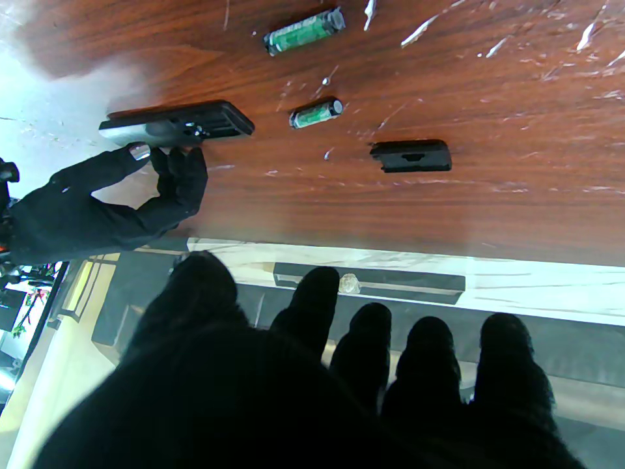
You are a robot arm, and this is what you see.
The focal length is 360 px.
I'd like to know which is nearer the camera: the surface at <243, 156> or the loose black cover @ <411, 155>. loose black cover @ <411, 155>
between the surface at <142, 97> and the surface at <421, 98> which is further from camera surface at <142, 97>
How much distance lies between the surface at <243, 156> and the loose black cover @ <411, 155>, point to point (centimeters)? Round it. 14
